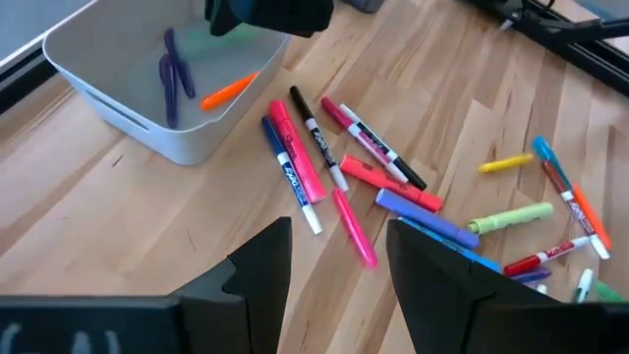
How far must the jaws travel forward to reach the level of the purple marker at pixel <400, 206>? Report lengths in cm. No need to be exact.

21 cm

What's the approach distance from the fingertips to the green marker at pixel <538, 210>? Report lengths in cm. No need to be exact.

25 cm

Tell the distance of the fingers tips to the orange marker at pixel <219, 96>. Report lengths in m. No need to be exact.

0.27 m

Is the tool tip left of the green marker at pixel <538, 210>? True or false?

True

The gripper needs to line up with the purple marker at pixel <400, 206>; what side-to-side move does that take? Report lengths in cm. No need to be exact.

Right: 8 cm

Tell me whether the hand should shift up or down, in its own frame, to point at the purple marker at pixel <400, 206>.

Down

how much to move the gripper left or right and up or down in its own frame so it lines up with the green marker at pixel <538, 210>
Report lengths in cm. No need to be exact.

Right: 25 cm and down: 11 cm

